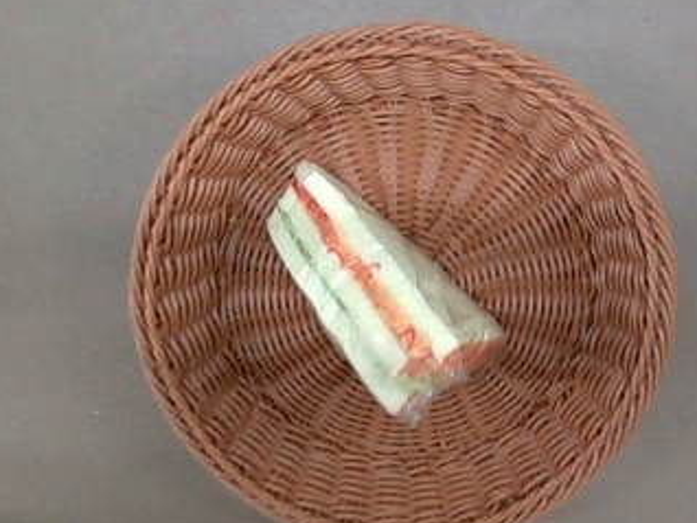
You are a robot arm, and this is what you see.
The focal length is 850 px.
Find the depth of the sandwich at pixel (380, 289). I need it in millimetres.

Somewhere near 409mm.

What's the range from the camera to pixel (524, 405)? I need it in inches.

Close to 19.8in.

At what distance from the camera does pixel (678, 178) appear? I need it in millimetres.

It's 481mm away.

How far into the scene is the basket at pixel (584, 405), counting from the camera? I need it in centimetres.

Roughly 47.9cm.

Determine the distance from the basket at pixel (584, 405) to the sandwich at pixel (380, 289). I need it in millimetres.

Roughly 156mm.

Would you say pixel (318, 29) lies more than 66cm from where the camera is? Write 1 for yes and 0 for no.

0

